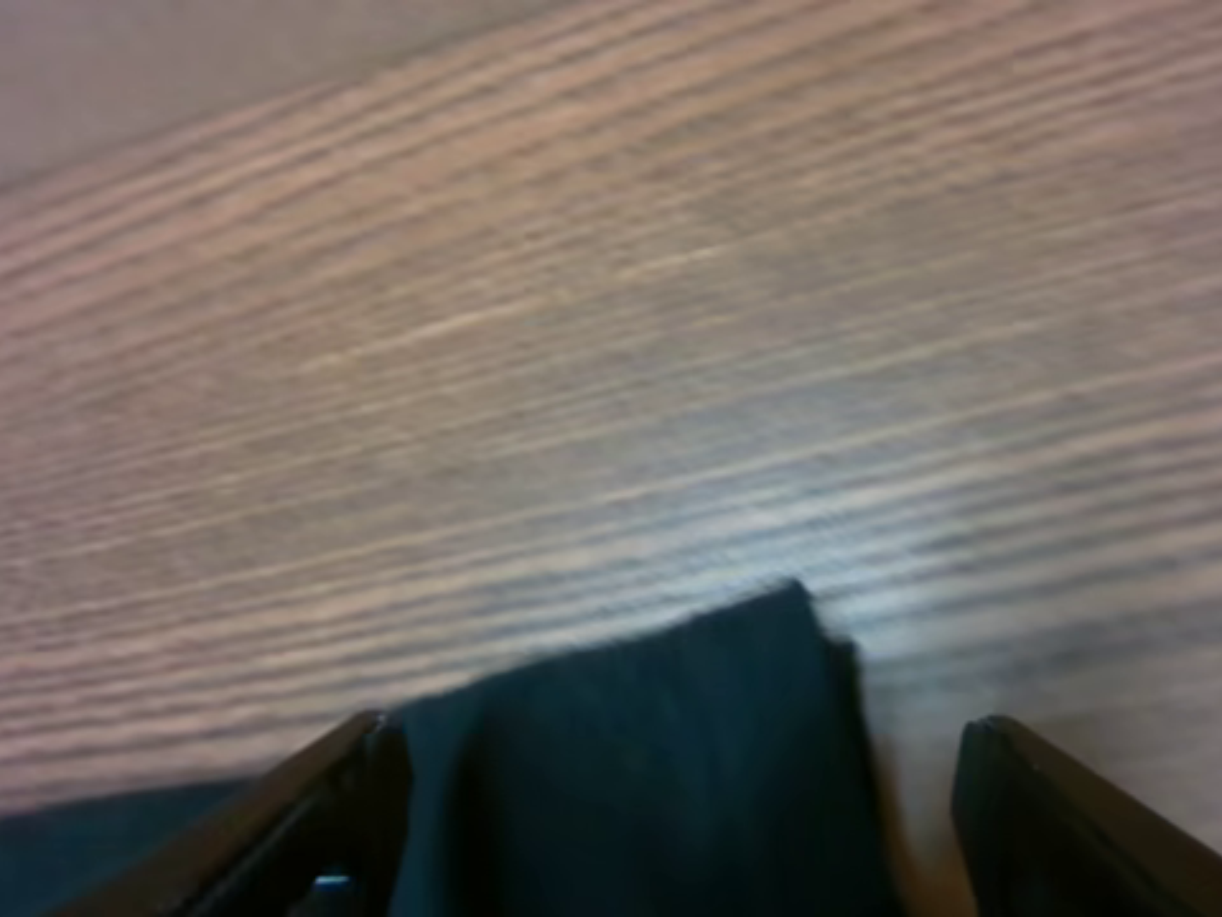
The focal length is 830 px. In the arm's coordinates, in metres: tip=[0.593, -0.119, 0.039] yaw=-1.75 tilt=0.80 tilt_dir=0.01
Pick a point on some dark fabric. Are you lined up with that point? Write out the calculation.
Dark fabric: at (640, 785)
Where the gripper would land if lowered vertically: (729, 760)
Error right in the image ≈ -0.016 m
Error up in the image ≈ -0.004 m
Image right, in the arm's axes = (cos(yaw), sin(yaw)) = (cos(-1.75), sin(-1.75)) = (-0.178, -0.984)
Image up, in the arm's axes = (-sin(yaw), cos(yaw)) = (0.984, -0.178)
Move = error right · image right + error up · image up = -0.016 · (-0.178, -0.984) + (-0.004) · (0.984, -0.178) = (-0.001, 0.016) m
New position = tip + move = (0.593, -0.119) + (-0.001, 0.016) = (0.592, -0.103) m
Distance to move = √((-0.001)² + 0.016²) = 0.016 m
Lined up (within 0.02 m)? 0.016 < 0.02, so yes
